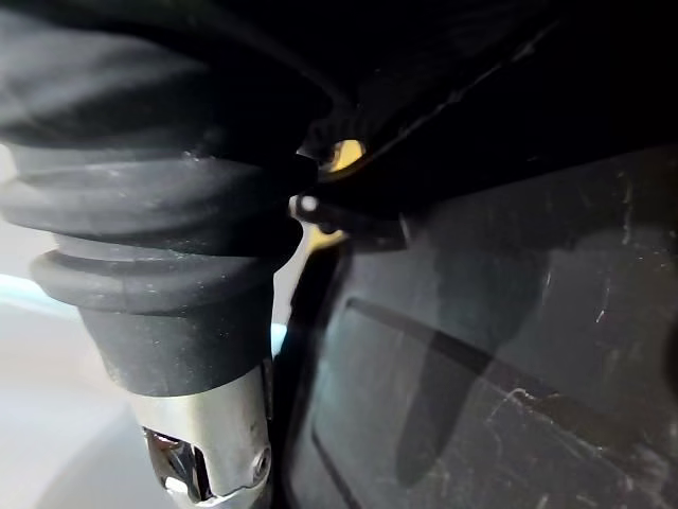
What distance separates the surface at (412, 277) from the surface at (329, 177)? 0.041 m
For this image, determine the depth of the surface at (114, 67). 0.037 m
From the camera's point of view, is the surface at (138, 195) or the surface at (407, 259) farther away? the surface at (407, 259)
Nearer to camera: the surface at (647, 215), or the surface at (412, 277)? the surface at (647, 215)
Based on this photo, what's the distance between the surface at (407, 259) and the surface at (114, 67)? 0.087 m
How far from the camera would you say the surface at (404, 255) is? 0.107 m
